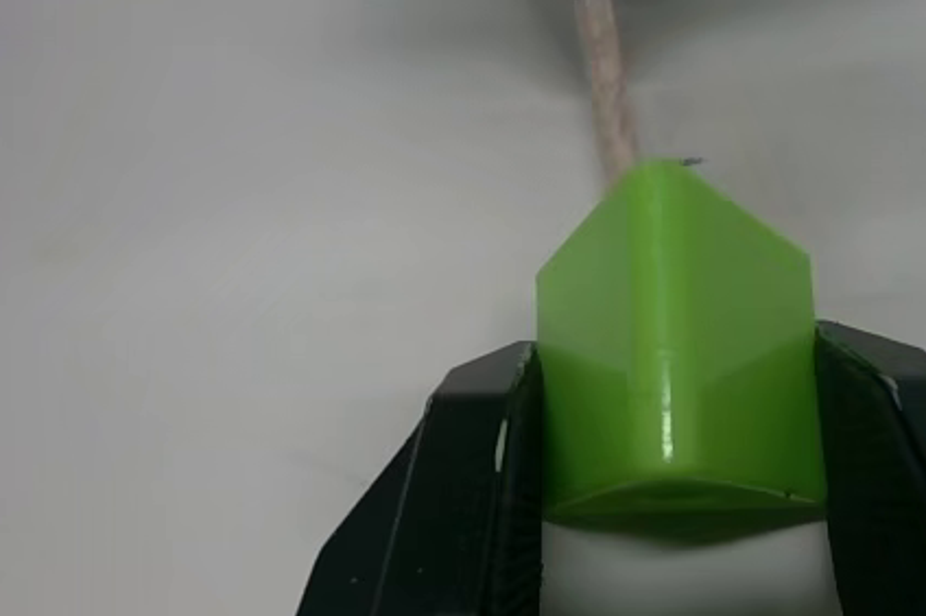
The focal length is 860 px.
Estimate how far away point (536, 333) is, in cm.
10.5
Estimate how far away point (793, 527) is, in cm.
9.3
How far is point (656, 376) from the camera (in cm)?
7.5
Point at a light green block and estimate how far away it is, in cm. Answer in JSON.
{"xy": [675, 306], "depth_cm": 7.7}
